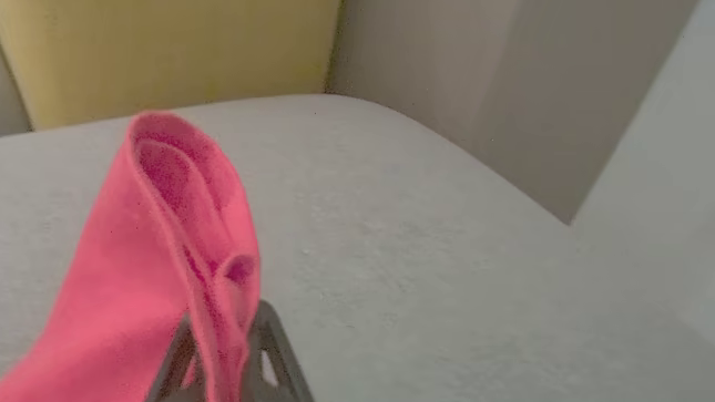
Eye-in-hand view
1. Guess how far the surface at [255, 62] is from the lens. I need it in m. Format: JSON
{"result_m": 0.519}
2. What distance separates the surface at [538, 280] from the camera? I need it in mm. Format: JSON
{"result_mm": 304}
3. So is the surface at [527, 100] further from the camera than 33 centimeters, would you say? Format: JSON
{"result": true}
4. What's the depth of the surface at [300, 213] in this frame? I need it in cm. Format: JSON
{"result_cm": 31.5}
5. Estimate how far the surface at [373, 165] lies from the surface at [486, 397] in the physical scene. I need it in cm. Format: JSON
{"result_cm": 18.5}
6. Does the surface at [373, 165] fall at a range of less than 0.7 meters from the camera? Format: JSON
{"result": true}
